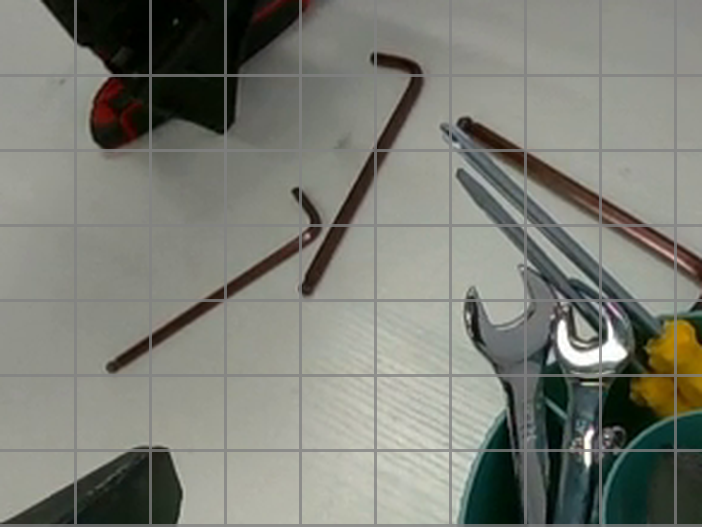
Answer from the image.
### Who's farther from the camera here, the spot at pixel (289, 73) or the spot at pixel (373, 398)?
the spot at pixel (289, 73)

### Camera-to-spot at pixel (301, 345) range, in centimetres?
43.5 centimeters

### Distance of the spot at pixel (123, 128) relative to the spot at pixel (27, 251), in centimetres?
8.3 centimeters

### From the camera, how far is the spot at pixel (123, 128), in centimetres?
52.4 centimeters

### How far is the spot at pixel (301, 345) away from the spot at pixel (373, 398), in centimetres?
4.6 centimeters

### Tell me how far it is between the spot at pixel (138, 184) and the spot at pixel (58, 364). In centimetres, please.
10.7 centimeters

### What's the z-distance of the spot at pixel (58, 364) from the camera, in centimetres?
46.6 centimeters

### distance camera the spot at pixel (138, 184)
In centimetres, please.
51.4 centimeters

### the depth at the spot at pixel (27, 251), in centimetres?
51.0 centimeters

